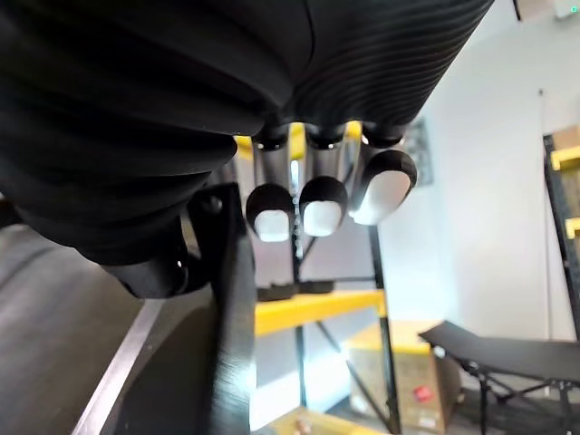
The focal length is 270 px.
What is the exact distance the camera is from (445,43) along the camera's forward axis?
6.6 cm

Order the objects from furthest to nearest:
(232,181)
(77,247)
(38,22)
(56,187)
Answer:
(232,181) → (77,247) → (56,187) → (38,22)

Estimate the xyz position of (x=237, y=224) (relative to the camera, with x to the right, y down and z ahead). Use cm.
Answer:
(-1.8, -0.2, 11.0)

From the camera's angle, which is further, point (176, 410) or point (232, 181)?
point (232, 181)

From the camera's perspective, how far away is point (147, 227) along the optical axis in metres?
0.081

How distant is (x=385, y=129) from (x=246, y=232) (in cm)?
6.3

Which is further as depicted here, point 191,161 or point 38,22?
point 191,161

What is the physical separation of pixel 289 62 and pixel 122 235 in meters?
0.064

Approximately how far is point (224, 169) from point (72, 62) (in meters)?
0.073

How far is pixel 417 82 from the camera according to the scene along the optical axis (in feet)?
0.249

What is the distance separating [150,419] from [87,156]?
0.074 m

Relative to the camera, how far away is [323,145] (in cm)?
10.4

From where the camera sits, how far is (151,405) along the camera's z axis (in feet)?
0.260

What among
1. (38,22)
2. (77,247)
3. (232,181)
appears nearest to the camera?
(38,22)

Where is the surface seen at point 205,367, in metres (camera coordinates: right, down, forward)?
(-0.023, 0.041, 0.081)

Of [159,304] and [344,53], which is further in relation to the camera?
[159,304]

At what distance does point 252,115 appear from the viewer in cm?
6.5

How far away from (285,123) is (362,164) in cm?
3.4

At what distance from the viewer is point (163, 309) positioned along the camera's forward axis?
0.098 meters

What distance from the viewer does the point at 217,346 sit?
85 mm

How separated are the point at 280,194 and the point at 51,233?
7.5 cm

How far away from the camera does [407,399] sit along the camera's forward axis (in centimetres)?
129.1

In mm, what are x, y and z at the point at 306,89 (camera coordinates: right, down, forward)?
(6, -37, 71)
